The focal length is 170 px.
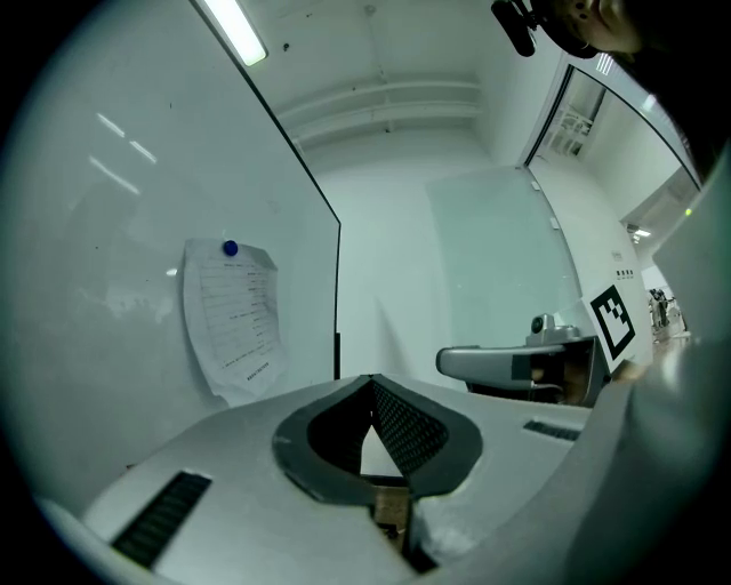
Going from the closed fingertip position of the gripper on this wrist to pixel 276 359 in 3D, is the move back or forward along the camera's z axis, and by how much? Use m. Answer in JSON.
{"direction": "forward", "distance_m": 0.263}

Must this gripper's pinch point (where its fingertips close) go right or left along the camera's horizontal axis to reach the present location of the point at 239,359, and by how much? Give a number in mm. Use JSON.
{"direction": "left", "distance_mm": 246}

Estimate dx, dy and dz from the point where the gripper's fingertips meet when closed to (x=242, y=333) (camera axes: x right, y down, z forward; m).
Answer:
(-0.250, 0.029, 0.179)

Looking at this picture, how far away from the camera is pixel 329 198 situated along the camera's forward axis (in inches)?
63.12

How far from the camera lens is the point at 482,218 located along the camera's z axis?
116.3 cm

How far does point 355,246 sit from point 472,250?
0.90 metres

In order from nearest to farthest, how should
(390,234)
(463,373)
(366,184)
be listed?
1. (463,373)
2. (390,234)
3. (366,184)

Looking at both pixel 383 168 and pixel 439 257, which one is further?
pixel 383 168

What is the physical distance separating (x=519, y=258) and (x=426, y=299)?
2.571 ft

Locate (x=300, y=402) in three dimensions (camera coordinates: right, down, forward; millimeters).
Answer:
(-30, 51, 68)

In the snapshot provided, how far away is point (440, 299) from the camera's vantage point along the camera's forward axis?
1135 mm

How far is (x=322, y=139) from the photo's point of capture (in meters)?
1.85

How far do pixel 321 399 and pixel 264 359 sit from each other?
345mm

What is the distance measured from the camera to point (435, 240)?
1.24 m

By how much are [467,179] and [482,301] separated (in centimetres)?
111.2

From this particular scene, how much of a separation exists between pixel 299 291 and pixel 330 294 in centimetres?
23.4

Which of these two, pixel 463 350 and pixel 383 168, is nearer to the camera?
pixel 463 350

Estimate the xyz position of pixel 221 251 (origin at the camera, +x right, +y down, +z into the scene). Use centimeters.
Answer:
(-26.6, -7.1, 25.5)

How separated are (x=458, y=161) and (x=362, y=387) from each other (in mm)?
2072

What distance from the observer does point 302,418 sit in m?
0.06

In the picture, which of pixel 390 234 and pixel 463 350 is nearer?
pixel 463 350

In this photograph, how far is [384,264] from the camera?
1.29 metres

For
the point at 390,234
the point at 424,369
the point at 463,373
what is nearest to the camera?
the point at 463,373

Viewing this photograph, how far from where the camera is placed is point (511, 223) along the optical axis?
1.09 meters

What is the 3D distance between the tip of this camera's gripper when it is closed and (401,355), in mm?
1106

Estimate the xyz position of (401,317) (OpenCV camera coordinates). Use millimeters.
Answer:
(237, 182, 1174)

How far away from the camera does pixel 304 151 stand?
1.97 m
